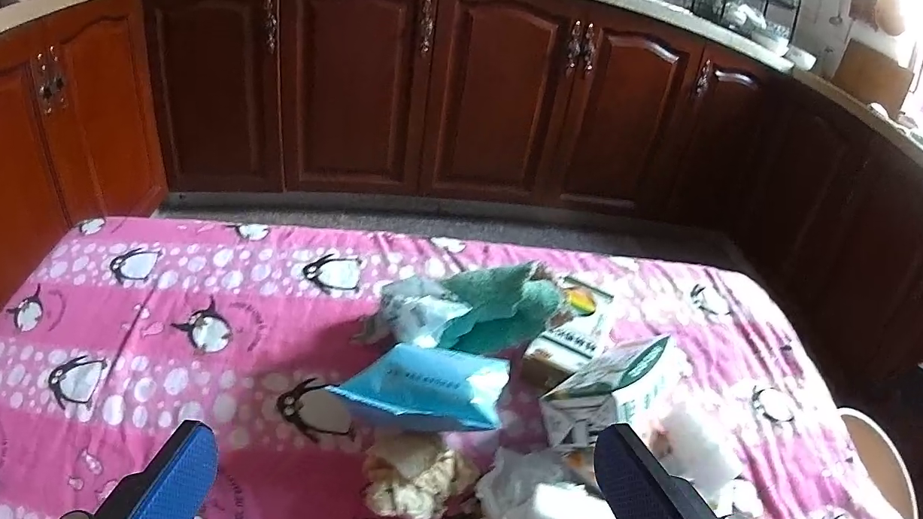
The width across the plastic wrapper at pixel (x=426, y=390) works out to 4.4 cm.
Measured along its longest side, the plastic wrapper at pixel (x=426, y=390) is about 8.1 cm.
